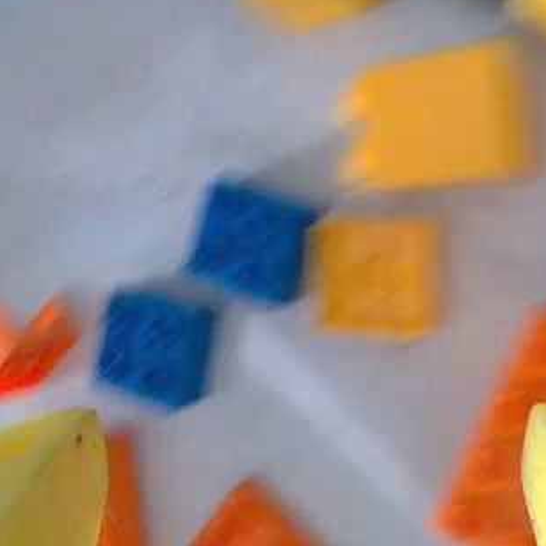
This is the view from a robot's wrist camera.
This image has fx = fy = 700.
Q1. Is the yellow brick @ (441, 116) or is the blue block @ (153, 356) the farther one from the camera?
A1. blue block

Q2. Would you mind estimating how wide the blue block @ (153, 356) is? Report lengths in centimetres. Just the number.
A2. 3.3

